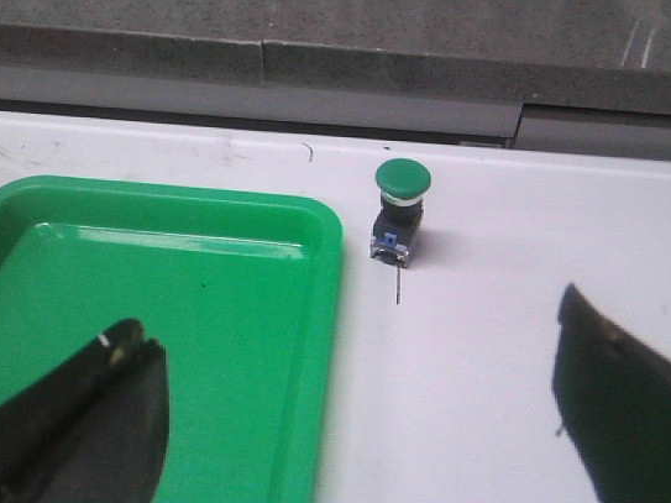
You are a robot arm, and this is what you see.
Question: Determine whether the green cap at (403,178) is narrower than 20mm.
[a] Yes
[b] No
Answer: [b] No

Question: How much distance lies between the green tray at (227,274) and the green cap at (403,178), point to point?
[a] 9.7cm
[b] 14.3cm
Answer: [b] 14.3cm

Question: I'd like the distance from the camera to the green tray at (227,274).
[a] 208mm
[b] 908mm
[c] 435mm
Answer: [c] 435mm

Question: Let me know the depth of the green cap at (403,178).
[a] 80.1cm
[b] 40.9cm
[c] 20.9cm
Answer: [b] 40.9cm

